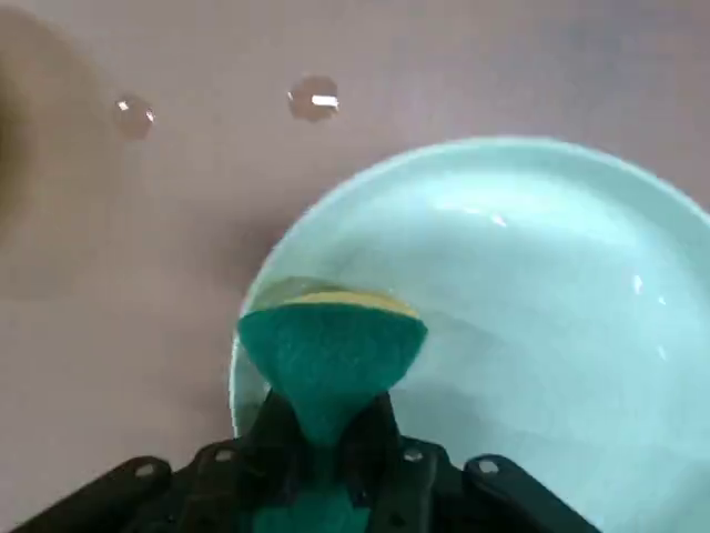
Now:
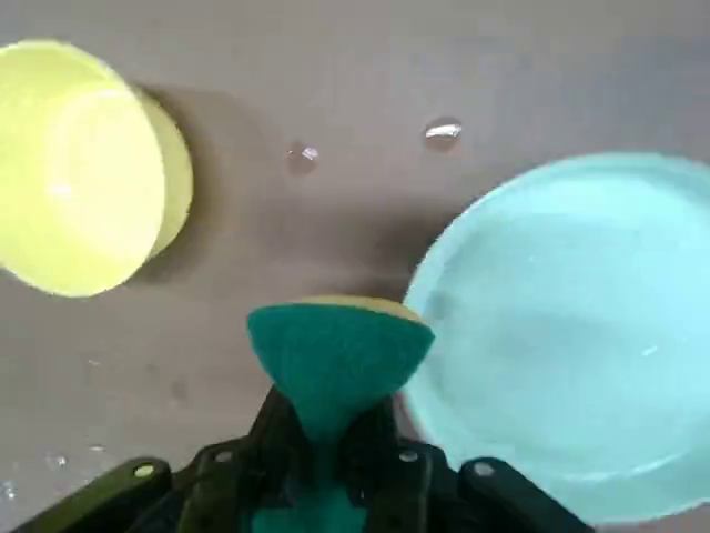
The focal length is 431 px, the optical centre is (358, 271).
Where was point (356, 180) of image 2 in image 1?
[205, 151]
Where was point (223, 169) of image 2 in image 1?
[34, 123]
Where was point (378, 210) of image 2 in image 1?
[232, 193]
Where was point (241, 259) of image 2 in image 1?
[55, 245]
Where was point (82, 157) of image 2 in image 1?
out of view
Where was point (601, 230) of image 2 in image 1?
[507, 237]
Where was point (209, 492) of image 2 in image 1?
on the gripper
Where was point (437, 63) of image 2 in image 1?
[311, 6]
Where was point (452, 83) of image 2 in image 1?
[328, 33]
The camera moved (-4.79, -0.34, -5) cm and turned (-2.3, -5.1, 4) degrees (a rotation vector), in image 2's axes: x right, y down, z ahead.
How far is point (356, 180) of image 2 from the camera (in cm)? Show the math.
In image 1: (205, 151)
Lens distortion: small
With the camera's turn undone = (205, 151) rotated by (2.3, 5.1, -4) degrees = (237, 145)
Parallax in x = 237 - 356 = -119 px
Pixels from centre = 237 - 358 = -121 px
Depth = (focal length * move right - pixels from centre * move ahead) / parallax = (431 * (-4.79) - (-121) * (-5)) / (-119) = (-2064.49 - 605) / (-119) = -2669.49 / (-119) = 22.4 cm
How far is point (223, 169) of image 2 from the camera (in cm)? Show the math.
In image 1: (34, 123)
Lens distortion: small
With the camera's turn undone = (34, 123) rotated by (2.3, 5.1, -4) degrees = (77, 134)
Parallax in x = 77 - 223 = -146 px
Pixels from centre = 77 - 358 = -281 px
Depth = (focal length * move right - pixels from centre * move ahead) / parallax = (431 * (-4.79) - (-281) * (-5)) / (-146) = (-2064.49 - 1405) / (-146) = -3469.49 / (-146) = 23.8 cm
